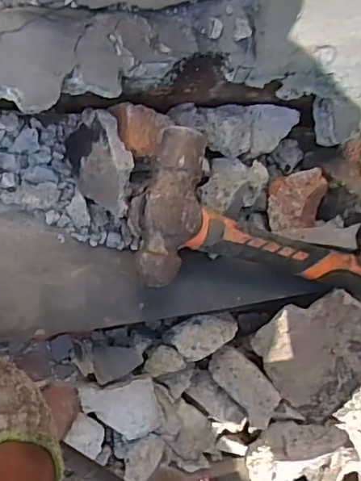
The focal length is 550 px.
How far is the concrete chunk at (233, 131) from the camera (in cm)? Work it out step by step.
Edge pixels: (166, 114), (300, 115)
Physical span ~ 11.6 cm
Span in the image = sqrt((300 - 166)**2 + (115 - 114)**2) = 134 px
Distance from the camera = focal length * physical span / span in the image = 550 * 11.6 / 134 = 47.6 cm
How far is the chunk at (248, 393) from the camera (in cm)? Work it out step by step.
Edge pixels: (218, 350), (271, 419)
Physical span ~ 7.9 cm
Span in the image = sqrt((271 - 218)**2 + (419 - 350)**2) = 87 px
Distance from the camera = focal length * physical span / span in the image = 550 * 7.9 / 87 = 49.9 cm
